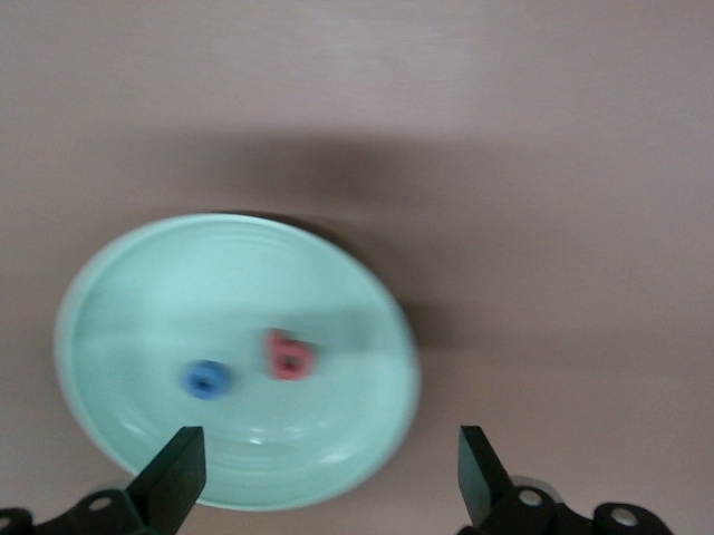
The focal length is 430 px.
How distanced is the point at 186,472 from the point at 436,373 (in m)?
0.173

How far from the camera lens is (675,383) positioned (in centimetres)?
27.9

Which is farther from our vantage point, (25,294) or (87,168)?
(25,294)

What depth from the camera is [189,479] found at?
5.33 inches

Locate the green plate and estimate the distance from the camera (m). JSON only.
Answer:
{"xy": [145, 290], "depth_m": 0.241}

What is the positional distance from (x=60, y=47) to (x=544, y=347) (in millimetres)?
307

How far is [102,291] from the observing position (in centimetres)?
23.2

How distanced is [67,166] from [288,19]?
0.137 metres

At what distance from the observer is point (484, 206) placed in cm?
23.5

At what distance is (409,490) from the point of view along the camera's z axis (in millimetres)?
308

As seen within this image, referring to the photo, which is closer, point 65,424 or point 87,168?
point 87,168

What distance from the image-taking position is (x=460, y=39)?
0.675 ft

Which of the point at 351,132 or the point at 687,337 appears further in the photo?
the point at 687,337

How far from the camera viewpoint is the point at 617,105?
0.217m

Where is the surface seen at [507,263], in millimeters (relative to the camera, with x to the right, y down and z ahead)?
(84, -5, 247)

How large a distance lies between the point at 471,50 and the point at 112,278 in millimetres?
218

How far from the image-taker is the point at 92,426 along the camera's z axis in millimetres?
252

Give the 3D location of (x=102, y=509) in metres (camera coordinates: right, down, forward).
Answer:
(-0.060, 0.056, 0.100)
